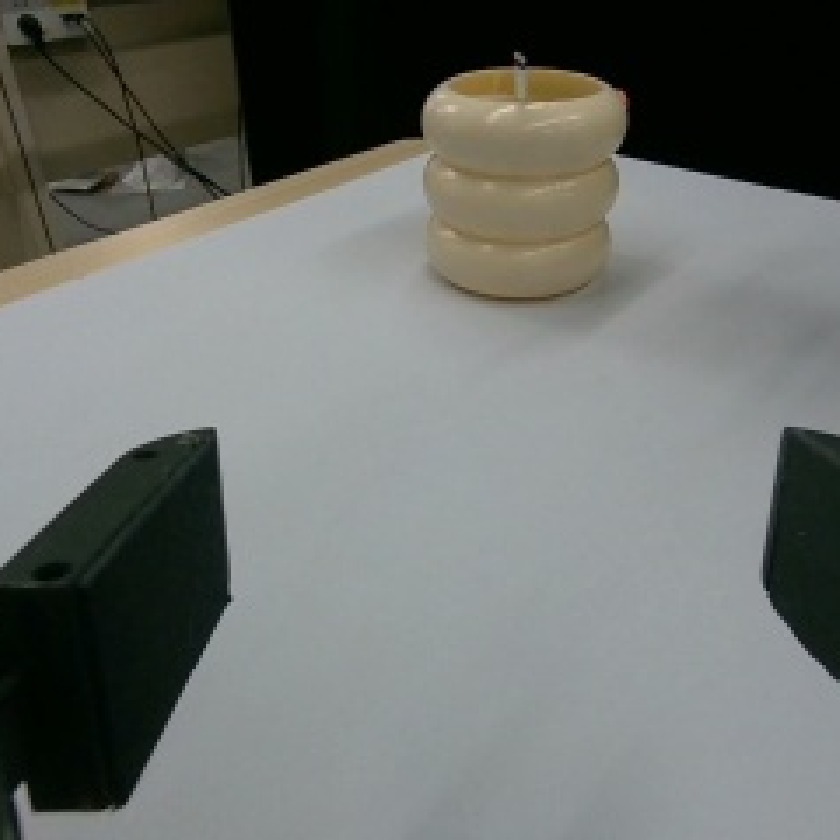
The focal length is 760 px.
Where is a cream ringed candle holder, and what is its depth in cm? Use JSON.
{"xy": [523, 127], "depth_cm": 34.8}
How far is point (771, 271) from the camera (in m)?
0.439
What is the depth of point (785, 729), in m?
0.202
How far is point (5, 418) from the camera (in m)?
0.314
